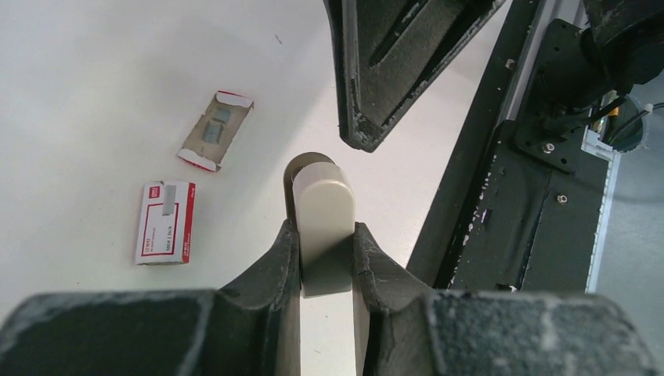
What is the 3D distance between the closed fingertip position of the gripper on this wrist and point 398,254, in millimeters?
169

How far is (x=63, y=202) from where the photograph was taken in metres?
0.282

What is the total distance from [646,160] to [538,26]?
0.648 ft

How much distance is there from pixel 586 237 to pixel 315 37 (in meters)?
0.342

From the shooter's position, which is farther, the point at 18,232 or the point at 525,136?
the point at 525,136

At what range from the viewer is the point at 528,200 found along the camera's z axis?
0.331 metres

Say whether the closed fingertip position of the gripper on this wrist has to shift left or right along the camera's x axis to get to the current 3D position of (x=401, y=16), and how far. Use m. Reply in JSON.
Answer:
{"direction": "right", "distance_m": 0.029}

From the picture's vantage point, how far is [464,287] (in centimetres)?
29.7

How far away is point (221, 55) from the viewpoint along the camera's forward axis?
347mm

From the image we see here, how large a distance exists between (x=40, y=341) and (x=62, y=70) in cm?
39.4

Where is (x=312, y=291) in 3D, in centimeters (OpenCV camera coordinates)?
(-0.9, 4.0, 13.4)

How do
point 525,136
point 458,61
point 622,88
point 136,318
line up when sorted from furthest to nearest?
point 458,61 → point 525,136 → point 622,88 → point 136,318

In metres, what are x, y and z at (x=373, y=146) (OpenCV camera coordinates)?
(0.017, -0.019, 0.147)

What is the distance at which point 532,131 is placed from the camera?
349 millimetres

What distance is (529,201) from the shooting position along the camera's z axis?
0.331 metres

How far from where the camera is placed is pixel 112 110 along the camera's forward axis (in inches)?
12.34

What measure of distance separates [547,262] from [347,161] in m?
0.209

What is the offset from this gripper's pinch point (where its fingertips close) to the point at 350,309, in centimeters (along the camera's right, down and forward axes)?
(1.5, 8.2, 13.3)

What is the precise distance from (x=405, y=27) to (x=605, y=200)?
1.087 feet

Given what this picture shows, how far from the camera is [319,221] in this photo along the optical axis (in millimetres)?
122

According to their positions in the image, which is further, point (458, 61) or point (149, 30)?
point (458, 61)

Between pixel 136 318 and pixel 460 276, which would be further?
pixel 460 276

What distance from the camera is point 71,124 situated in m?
0.305

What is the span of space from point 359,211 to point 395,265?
0.709 feet

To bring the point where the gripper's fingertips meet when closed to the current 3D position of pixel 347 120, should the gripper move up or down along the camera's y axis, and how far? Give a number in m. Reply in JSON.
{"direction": "up", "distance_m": 0.047}

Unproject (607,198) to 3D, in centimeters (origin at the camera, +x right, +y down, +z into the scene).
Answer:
(27.9, 0.8, 34.3)

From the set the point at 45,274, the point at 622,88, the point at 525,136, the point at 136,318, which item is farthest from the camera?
the point at 525,136
